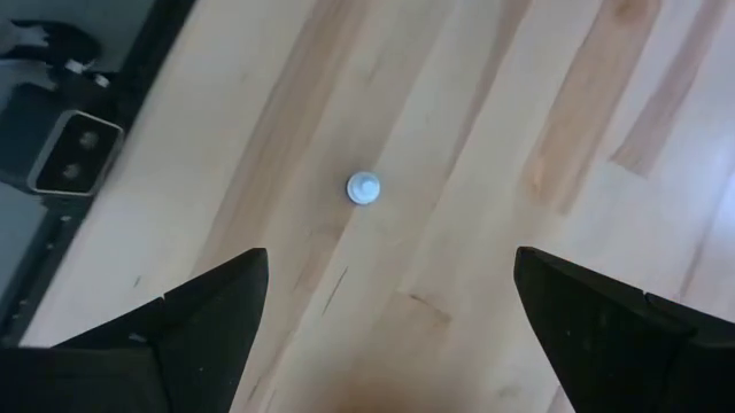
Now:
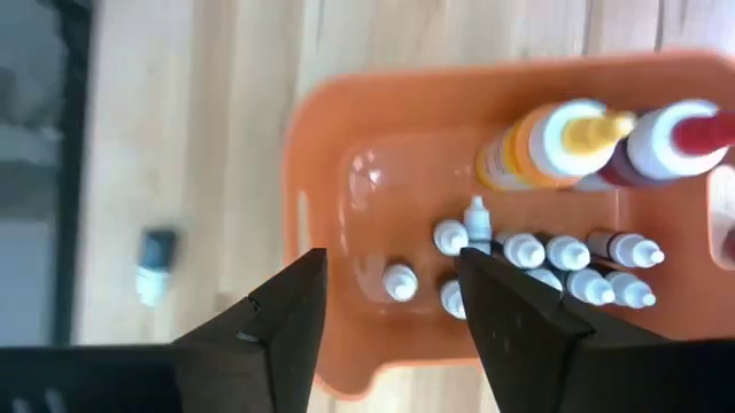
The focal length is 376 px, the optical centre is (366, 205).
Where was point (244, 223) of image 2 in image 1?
out of view
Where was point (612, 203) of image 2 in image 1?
out of view
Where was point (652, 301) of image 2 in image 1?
out of view
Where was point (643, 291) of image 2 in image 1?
out of view
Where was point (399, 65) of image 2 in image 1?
[390, 365]
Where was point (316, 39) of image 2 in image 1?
[322, 311]
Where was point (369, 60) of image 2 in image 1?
[364, 350]
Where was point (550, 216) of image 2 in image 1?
out of view
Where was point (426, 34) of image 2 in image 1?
[425, 345]
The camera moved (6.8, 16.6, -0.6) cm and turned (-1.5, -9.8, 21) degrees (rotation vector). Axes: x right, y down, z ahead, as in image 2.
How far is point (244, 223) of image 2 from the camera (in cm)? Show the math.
Same point in image 1: out of view, so can't triangulate
Depth ~ 24.5 cm
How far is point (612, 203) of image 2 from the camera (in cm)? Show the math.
Same point in image 1: out of view, so can't triangulate
Depth ~ 22.8 cm
